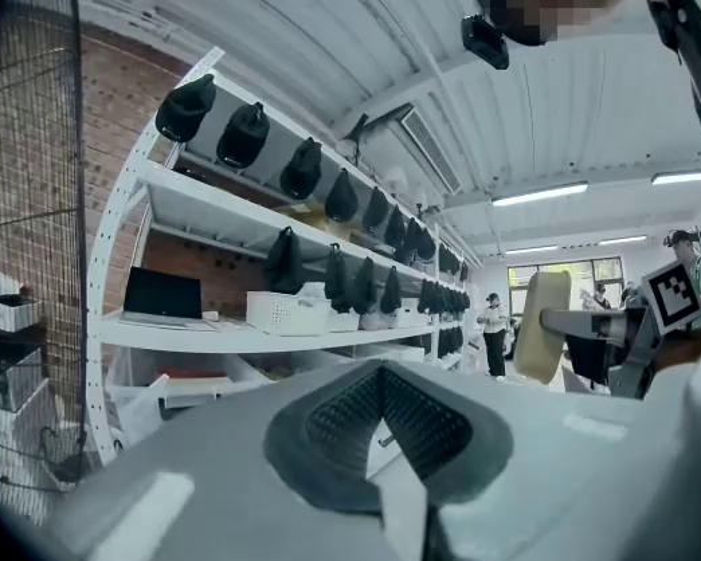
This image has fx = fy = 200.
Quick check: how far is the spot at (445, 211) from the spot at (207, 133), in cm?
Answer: The distance from the spot at (445, 211) to the spot at (207, 133) is 281.1 cm.
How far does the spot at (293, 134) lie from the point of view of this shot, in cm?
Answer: In this image, the depth of the spot at (293, 134) is roughly 71.6 cm.
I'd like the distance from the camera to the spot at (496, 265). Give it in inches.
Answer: Along the camera's viewing axis, the spot at (496, 265) is 175.8 in out.
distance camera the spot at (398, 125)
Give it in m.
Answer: From the viewpoint of this photo, the spot at (398, 125) is 1.352 m away.
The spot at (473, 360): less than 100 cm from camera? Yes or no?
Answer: no
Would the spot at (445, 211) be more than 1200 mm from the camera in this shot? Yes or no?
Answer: yes
